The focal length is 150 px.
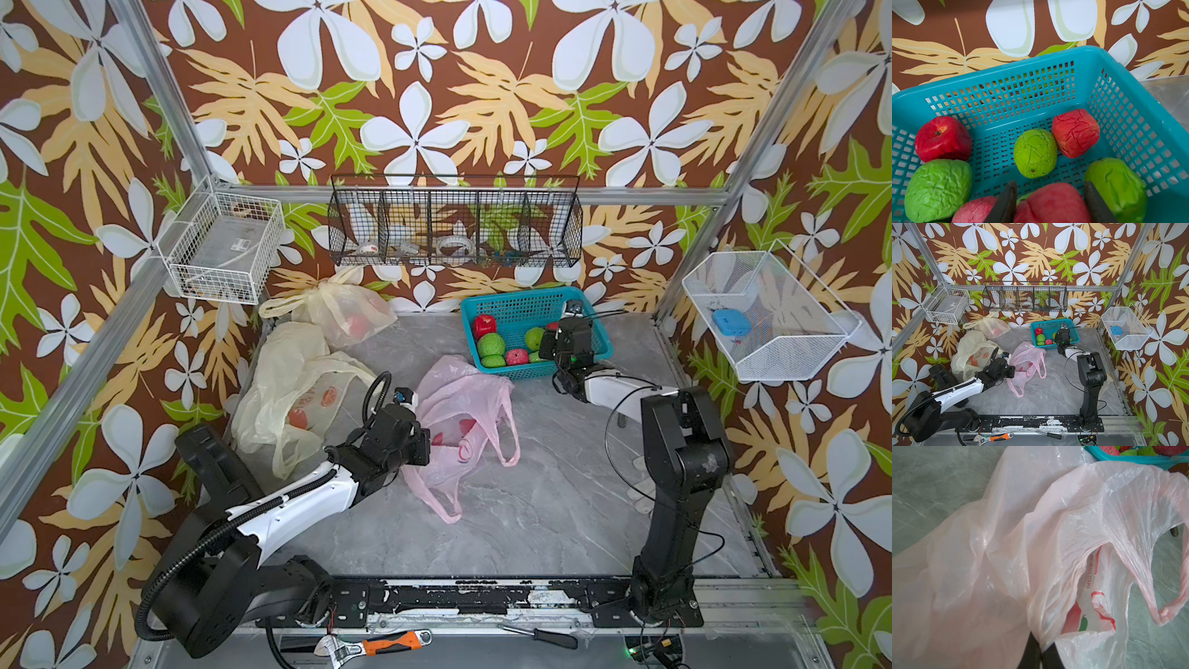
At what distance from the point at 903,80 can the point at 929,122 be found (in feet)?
0.505

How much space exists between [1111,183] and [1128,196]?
0.018 m

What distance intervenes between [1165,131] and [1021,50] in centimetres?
24.7

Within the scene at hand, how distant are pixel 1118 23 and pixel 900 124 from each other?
0.379m

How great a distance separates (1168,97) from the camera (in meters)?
0.296

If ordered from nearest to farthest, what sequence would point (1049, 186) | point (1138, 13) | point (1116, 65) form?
point (1049, 186) < point (1116, 65) < point (1138, 13)

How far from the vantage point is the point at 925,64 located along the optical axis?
292 mm

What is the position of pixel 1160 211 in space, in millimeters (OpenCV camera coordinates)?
(135, 104, 164)

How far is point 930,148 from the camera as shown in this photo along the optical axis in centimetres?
21.7

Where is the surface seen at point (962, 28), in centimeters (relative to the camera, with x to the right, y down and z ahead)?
(-12.6, -12.8, 24.7)

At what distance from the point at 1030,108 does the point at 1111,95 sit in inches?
5.79

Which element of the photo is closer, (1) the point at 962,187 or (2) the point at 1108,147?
(1) the point at 962,187

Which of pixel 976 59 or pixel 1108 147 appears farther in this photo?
pixel 976 59

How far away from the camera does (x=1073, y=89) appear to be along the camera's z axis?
0.923 ft

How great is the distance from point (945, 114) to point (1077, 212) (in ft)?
0.856

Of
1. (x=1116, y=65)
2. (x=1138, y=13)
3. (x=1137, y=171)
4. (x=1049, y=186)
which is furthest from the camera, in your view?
(x=1138, y=13)

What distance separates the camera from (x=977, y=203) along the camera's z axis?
17.2 cm

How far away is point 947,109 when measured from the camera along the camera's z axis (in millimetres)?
257

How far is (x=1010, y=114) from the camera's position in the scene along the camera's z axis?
0.290 meters

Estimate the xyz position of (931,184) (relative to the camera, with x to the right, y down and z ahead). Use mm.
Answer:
(-124, 77, 181)

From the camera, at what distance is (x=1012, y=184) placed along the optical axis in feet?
0.304

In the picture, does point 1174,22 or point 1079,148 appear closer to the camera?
point 1079,148

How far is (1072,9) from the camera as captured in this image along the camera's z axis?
0.766ft
